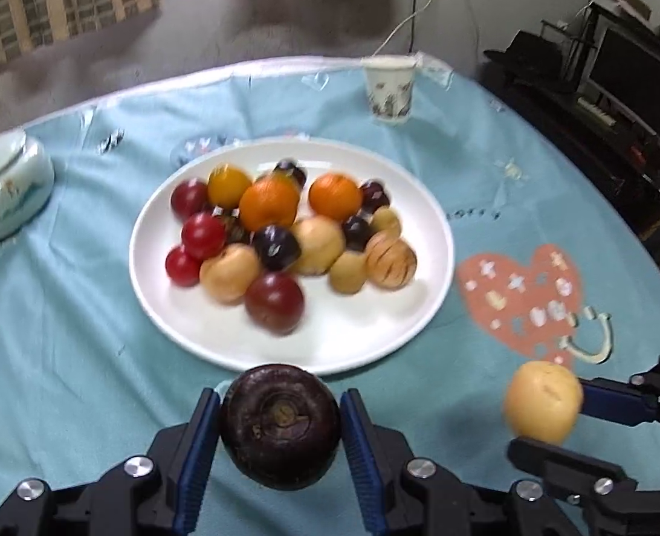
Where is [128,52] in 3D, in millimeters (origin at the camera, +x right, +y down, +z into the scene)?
(-525, -619, 791)

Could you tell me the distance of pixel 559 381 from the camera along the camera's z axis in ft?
0.418

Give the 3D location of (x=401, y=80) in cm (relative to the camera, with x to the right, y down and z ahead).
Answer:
(9.4, -23.4, 41.6)

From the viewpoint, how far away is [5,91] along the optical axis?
0.663 m

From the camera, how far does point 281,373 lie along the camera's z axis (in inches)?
4.61

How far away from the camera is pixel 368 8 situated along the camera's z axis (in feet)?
3.075

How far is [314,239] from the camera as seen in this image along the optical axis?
10.66 inches

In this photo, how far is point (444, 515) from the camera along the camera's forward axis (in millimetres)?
61

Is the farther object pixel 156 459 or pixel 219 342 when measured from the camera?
pixel 219 342

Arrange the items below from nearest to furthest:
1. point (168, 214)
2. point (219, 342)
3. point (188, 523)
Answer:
1. point (188, 523)
2. point (219, 342)
3. point (168, 214)

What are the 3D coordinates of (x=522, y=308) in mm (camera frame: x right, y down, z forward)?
(168, 31, 290)

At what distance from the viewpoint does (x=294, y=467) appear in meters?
0.101

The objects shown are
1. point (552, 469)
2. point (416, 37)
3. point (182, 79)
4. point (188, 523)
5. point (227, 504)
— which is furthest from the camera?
point (416, 37)

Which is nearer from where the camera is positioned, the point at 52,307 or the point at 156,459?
the point at 156,459

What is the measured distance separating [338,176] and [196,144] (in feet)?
0.657

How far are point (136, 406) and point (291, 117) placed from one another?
0.383 m

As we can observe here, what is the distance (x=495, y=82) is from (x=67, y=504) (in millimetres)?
1512

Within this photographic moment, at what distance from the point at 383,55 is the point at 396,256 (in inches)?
40.86

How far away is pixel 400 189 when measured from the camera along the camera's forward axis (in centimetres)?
33.9

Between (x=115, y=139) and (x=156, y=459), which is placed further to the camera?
(x=115, y=139)

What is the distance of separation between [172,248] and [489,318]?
26.6 cm

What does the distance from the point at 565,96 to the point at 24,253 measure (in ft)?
4.415

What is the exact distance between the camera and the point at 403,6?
948 millimetres
